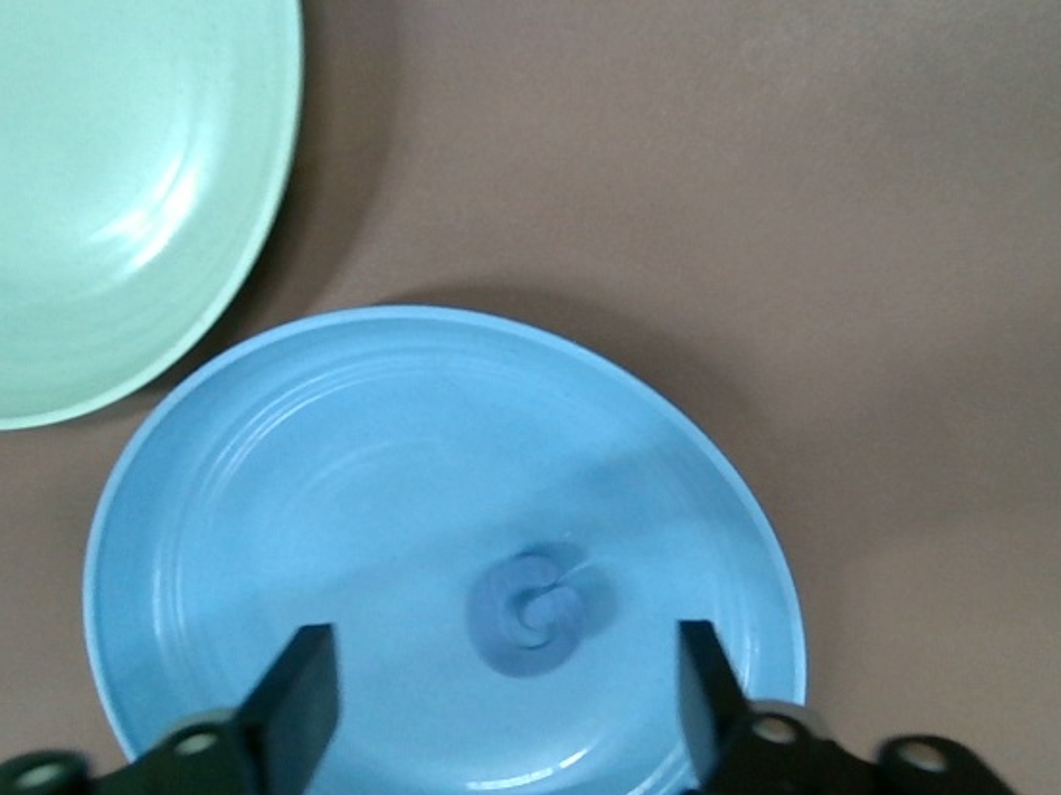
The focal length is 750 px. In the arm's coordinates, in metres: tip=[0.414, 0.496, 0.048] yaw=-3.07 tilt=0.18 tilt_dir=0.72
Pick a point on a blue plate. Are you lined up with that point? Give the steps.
Blue plate: pixel (320, 489)
Where the gripper would land: (543, 540)
Error right in the picture ≈ -0.067 m
Error up in the picture ≈ 0.013 m
Picture right, in the arm's axes = (cos(yaw), sin(yaw)) = (cos(-3.07), sin(-3.07)) = (-0.997, -0.072)
Picture up, in the arm's axes = (-sin(yaw), cos(yaw)) = (0.072, -0.997)
Move = error right · picture right + error up · picture up = -0.067 · (-0.997, -0.072) + 0.013 · (0.072, -0.997) = (0.068, -0.008) m
Target = tip + move = (0.414, 0.496) + (0.068, -0.008) = (0.482, 0.488) m
Length of the move = √(0.068² + (-0.008)²) = 0.068 m
Lined up (within 0.02 m)? 0.068 ≥ 0.02, so no
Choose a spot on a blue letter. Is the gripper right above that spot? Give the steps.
Blue letter: pixel (536, 607)
Where the gripper would land: (543, 540)
Error right in the picture ≈ -0.002 m
Error up in the picture ≈ -0.021 m
Picture right, in the arm's axes = (cos(yaw), sin(yaw)) = (cos(-3.07), sin(-3.07)) = (-0.997, -0.072)
Picture up, in the arm's axes = (-sin(yaw), cos(yaw)) = (0.072, -0.997)
Move = error right · picture right + error up · picture up = -0.002 · (-0.997, -0.072) + (-0.021) · (0.072, -0.997) = (0.000, 0.021) m
Target = tip + move = (0.414, 0.496) + (0.000, 0.021) = (0.414, 0.517) m
Length of the move = √(0.000² + 0.021²) = 0.021 m
Lined up (within 0.02 m)? 0.021 ≥ 0.02, so no
